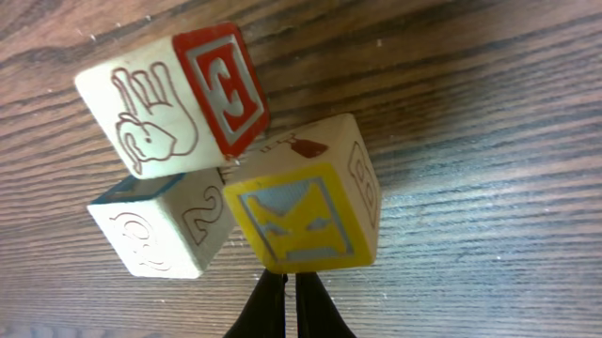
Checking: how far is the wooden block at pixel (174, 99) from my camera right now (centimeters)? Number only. 6.5
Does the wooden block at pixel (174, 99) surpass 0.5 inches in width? Yes
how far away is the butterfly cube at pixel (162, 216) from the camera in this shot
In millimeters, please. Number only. 87
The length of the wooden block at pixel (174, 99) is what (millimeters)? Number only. 41
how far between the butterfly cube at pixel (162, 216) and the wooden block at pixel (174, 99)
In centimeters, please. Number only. 3.8
